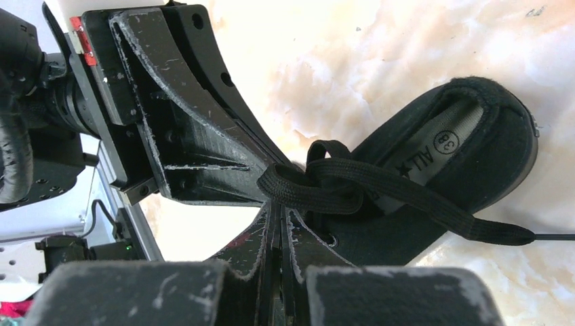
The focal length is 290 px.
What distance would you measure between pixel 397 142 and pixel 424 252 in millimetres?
76

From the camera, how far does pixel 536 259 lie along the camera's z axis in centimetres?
14.5

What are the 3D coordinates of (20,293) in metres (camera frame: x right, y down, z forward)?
(-0.348, 0.167, 0.379)

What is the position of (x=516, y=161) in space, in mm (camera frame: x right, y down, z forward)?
(92, -1, 116)

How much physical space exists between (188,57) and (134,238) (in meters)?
0.462

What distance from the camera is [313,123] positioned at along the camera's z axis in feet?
0.796

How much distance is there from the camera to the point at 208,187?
0.577 ft

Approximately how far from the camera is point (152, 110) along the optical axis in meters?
0.149

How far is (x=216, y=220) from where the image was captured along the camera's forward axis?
346 millimetres

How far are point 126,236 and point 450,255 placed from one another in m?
0.539

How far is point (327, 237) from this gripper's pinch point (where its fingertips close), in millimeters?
34

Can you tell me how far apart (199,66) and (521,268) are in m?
0.196

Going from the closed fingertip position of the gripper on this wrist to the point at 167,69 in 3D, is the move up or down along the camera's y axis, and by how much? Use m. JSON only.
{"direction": "up", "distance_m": 0.065}

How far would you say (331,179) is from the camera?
0.140 meters

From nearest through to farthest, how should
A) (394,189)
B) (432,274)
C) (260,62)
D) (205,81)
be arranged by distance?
(432,274)
(394,189)
(205,81)
(260,62)

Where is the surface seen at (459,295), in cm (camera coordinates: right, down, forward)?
(1.8, 1.4, 3.1)

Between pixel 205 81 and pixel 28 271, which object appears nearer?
pixel 205 81

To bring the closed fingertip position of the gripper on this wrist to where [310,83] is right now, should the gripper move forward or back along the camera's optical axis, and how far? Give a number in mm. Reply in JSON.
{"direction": "forward", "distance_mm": 95}

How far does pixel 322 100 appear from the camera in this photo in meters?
0.236

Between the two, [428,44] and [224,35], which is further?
[224,35]

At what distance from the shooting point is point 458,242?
0.168 metres

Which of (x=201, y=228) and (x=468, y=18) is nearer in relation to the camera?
(x=468, y=18)

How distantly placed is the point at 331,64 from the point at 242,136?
0.390ft

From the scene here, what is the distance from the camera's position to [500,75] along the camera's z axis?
0.504 ft

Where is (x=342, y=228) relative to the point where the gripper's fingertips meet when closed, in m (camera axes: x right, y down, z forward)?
(0.033, 0.013, 0.007)

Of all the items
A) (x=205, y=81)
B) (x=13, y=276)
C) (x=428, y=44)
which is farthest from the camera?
(x=13, y=276)

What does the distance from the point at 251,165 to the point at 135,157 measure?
69 mm
